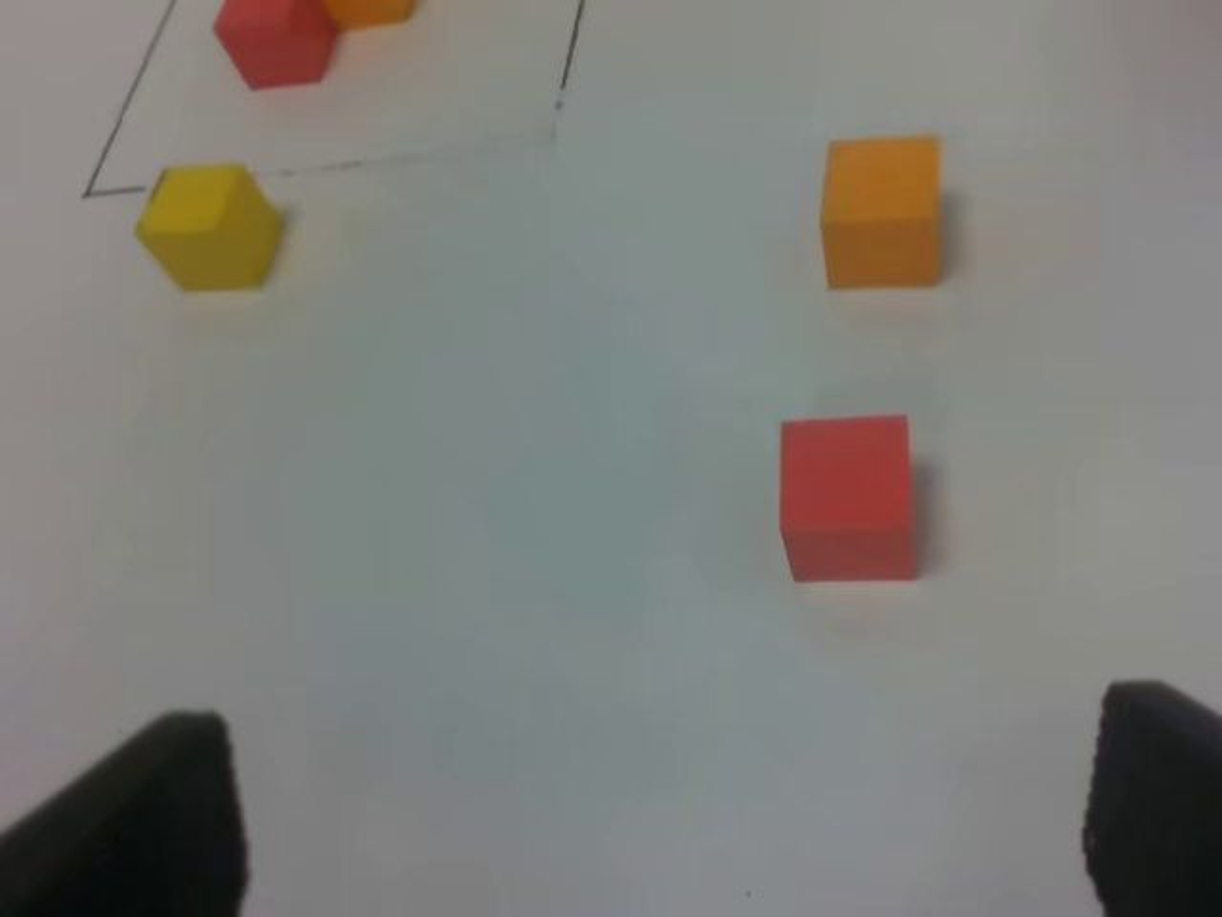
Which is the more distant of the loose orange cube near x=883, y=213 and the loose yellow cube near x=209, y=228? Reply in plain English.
Comparing the loose orange cube near x=883, y=213 with the loose yellow cube near x=209, y=228, the object at greater depth is the loose yellow cube.

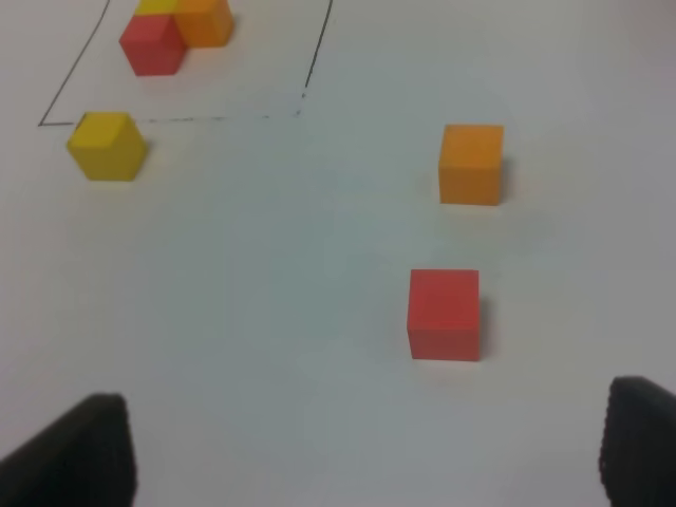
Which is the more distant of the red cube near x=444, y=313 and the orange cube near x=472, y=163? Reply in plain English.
Comparing the red cube near x=444, y=313 with the orange cube near x=472, y=163, the object at greater depth is the orange cube.

